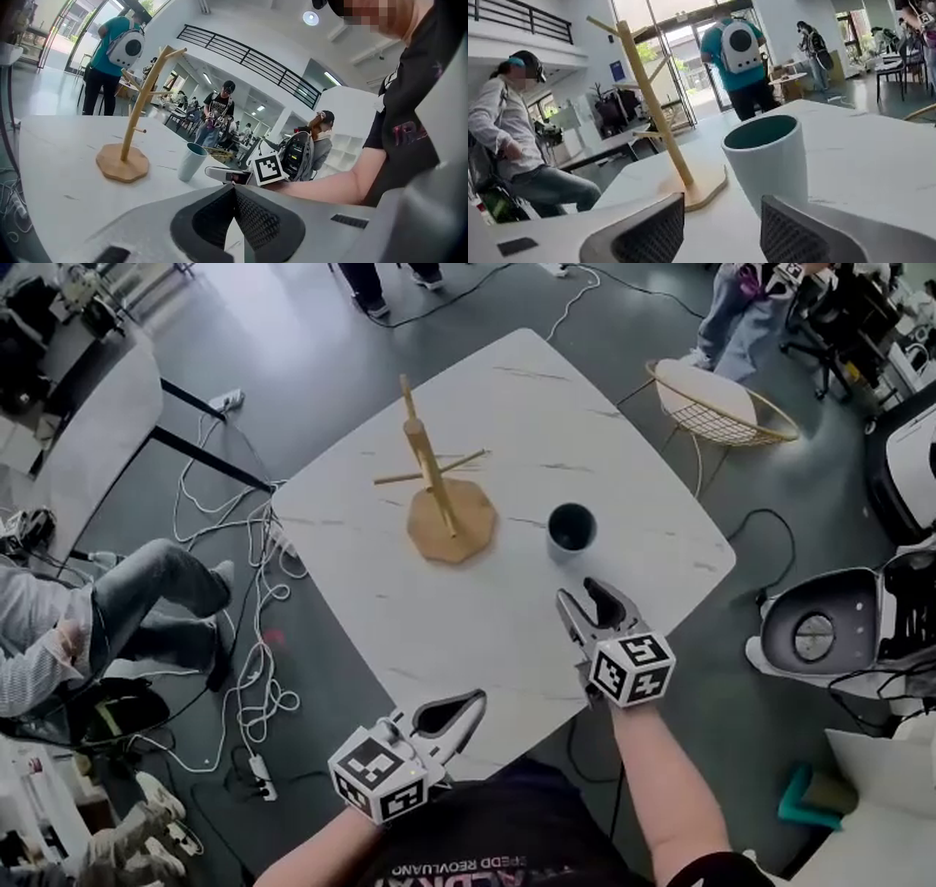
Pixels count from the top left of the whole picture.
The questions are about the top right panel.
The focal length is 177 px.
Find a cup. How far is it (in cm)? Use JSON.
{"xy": [767, 161], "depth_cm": 14.2}
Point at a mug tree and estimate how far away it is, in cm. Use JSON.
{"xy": [656, 110], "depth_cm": 31.1}
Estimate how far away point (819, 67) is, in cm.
330.1
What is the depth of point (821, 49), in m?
3.137
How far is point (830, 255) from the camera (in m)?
0.043
